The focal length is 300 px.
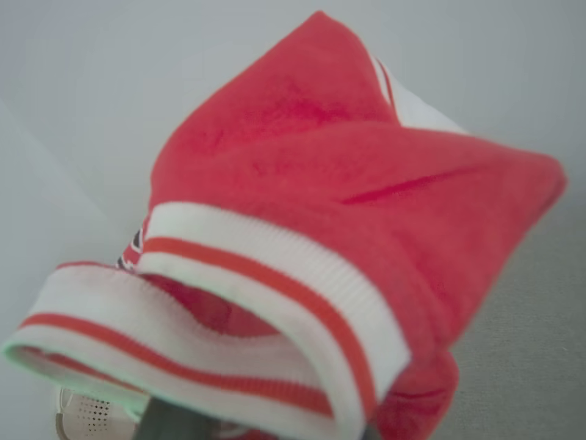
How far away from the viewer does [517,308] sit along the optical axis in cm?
36.9

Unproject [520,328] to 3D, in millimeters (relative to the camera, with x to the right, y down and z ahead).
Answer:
(250, 120, 355)

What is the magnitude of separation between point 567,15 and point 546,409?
422 mm

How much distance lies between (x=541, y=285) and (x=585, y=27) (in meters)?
0.306

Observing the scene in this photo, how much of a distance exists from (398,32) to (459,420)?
42.7cm

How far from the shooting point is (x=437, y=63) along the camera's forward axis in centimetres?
39.5

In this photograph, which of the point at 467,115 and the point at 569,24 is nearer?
the point at 569,24

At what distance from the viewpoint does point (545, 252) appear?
415 mm

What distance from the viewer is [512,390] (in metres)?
0.319

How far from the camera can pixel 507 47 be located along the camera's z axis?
377mm

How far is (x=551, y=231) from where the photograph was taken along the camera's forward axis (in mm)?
435

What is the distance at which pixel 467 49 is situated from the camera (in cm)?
37.9

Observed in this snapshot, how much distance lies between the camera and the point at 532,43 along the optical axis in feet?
1.224

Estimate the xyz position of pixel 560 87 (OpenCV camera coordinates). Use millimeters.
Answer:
(356, -177, 416)

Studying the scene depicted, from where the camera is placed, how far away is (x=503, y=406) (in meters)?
0.312

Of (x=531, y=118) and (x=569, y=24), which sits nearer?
(x=569, y=24)

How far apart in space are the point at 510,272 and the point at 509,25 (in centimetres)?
29.4

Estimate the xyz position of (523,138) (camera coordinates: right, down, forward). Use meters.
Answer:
(0.351, -0.125, 0.484)

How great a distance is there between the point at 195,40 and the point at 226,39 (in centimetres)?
4.3

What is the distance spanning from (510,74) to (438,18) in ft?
0.435
